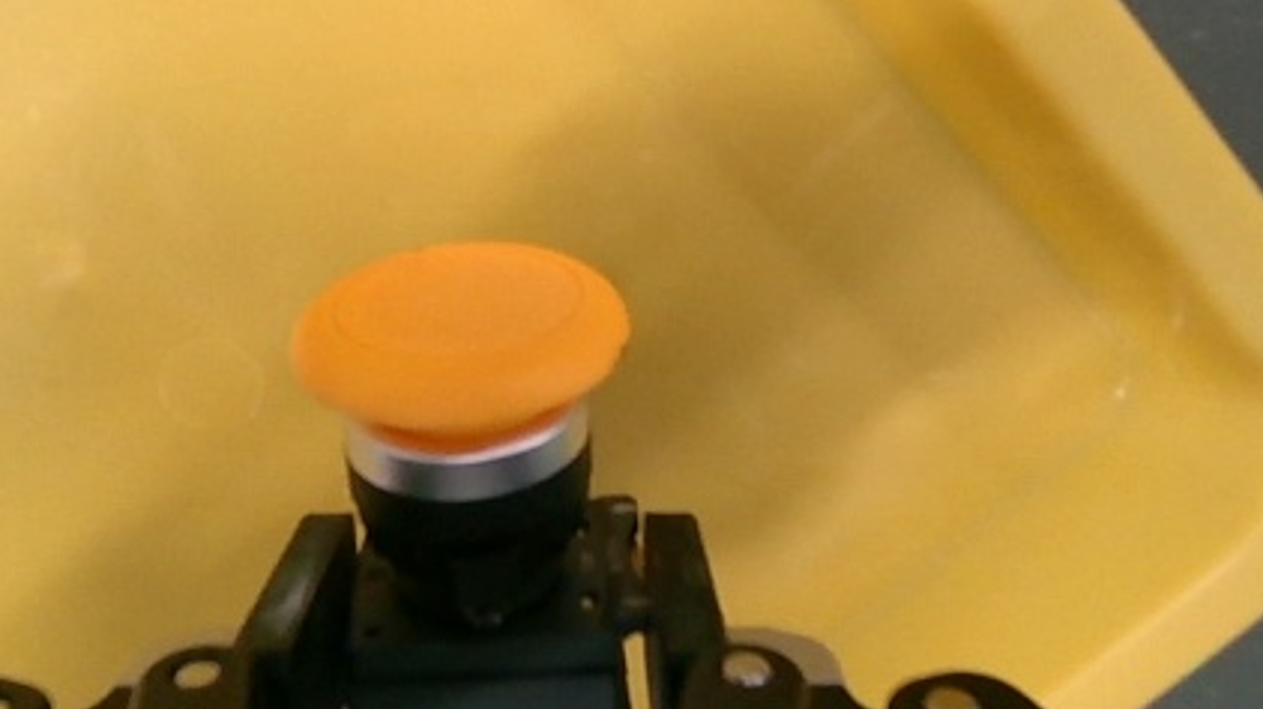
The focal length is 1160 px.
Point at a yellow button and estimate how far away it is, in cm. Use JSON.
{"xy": [459, 345], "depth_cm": 13.6}
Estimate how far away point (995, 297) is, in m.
0.189
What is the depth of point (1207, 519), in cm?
18.4
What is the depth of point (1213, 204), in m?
0.164
